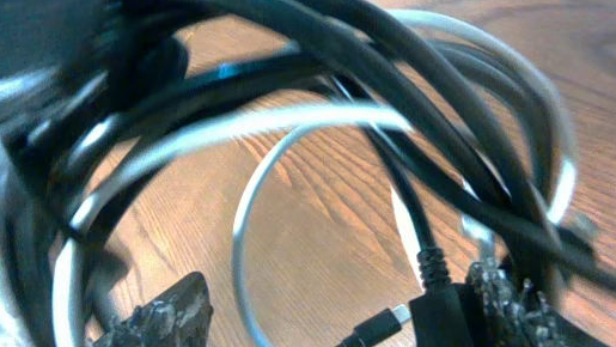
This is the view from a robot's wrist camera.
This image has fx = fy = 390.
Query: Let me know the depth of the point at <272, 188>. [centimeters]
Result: 47.2 centimeters
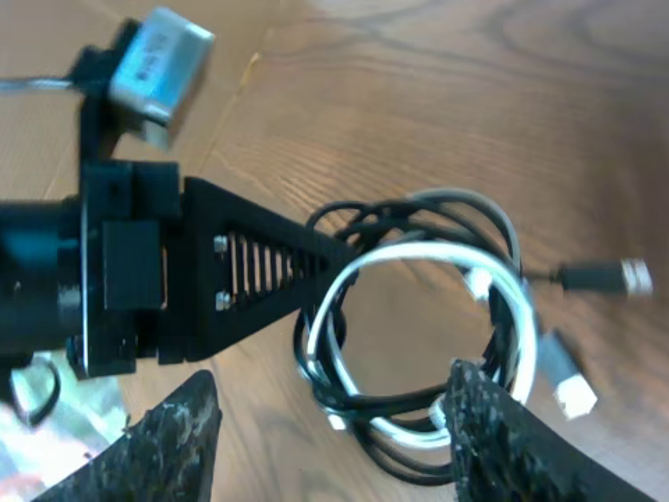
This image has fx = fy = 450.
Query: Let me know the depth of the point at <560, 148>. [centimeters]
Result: 34.4 centimeters
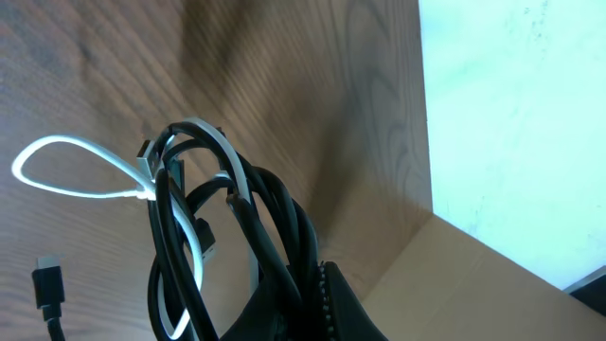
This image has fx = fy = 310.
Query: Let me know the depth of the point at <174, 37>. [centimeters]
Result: 22.4 centimeters
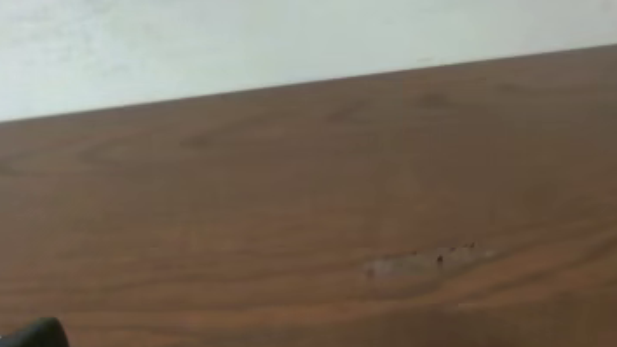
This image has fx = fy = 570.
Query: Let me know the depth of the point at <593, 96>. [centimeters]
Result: 49.1 centimeters
